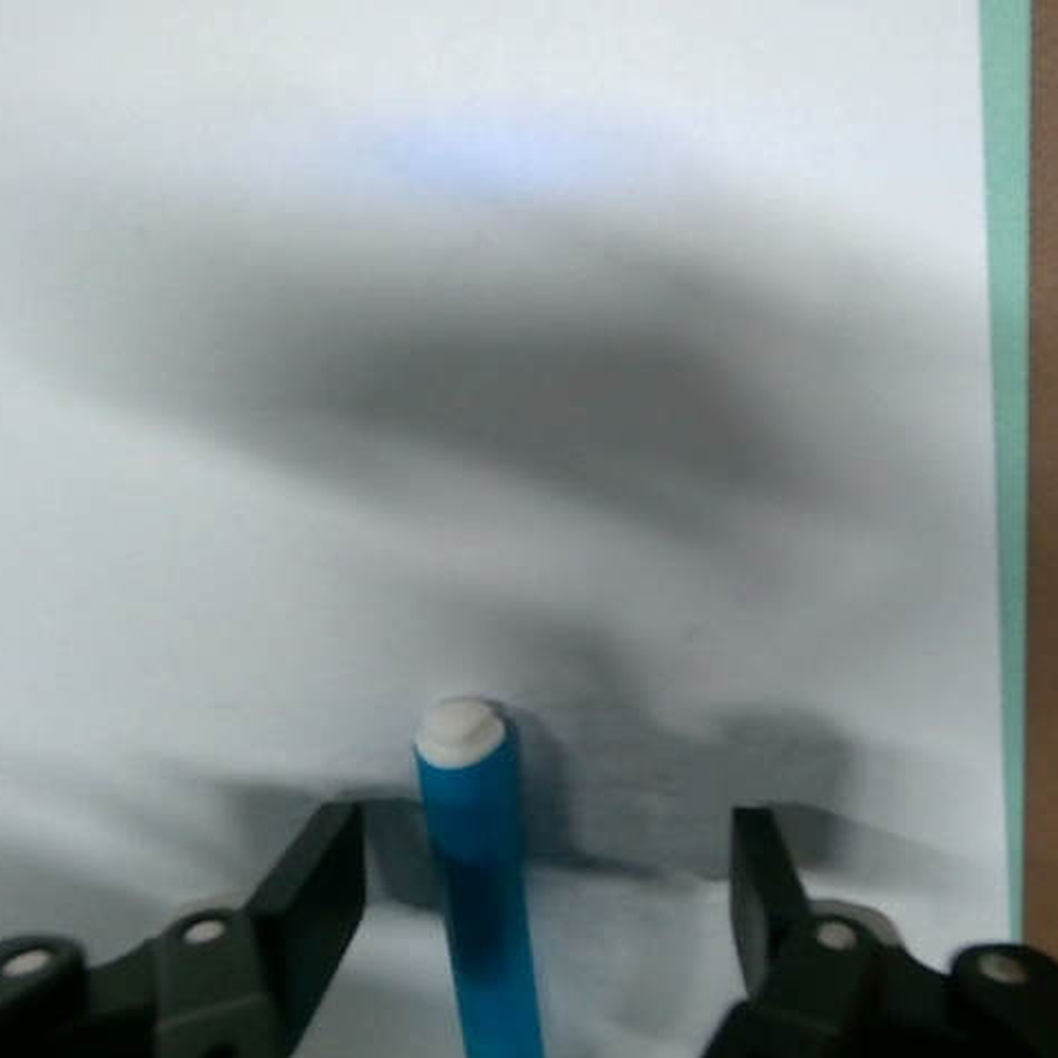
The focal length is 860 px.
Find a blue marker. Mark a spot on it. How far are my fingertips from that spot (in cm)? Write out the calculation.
Where the fingertips would meet: at (553, 846), depth ~ 16.4 cm
Blue marker: at (463, 740), depth ~ 14.4 cm
Forward = object depth - fingertip depth = 14.4 - 16.4 = -2.0 cm
Right of the fingertips ~ -1.4 cm
Down from the fingertips ~ -2.5 cm
Distance = sqrt(forward**2 + right**2 + down**2) = sqrt((-2.0)**2 + (-1.4)**2 + (-2.5)**2) = 3.5 cm
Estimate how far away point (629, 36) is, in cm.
12.1
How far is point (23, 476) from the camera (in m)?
0.14
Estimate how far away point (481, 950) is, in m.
0.15
